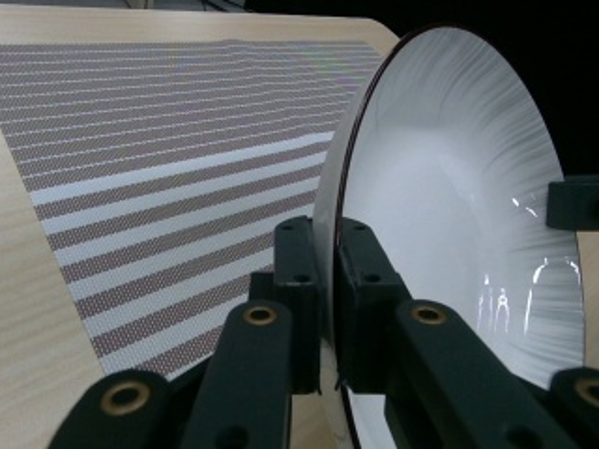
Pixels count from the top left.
[request] how far away is point (188, 163) from the camera in this shot
Measure in centimetres.
[reply] 30.0 cm, roughly.
[request] Estimate the distance from the camera to point (491, 159). Measure in centimetres.
[reply] 19.5 cm from the camera.
[request] is point (72, 333) nearer to camera compared to point (362, 378)
[reply] no
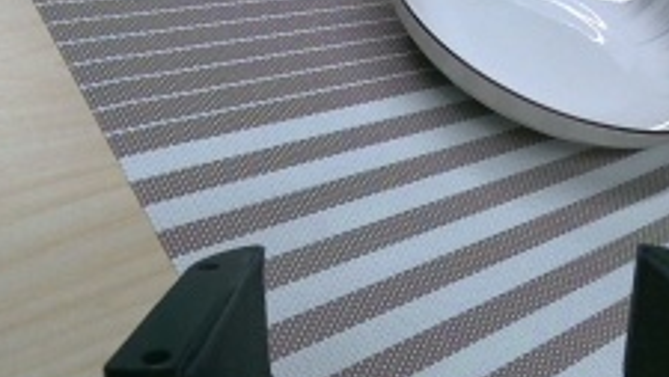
[request] how far away is point (203, 360) from the camera in this shot
Measure in centimetres.
[reply] 7.3 cm, roughly.
[request] Estimate the distance from the camera to point (13, 354). Measure in centimetres.
[reply] 17.9 cm from the camera.
[request] is point (593, 129) nearer to camera compared to point (492, 16)
[reply] yes
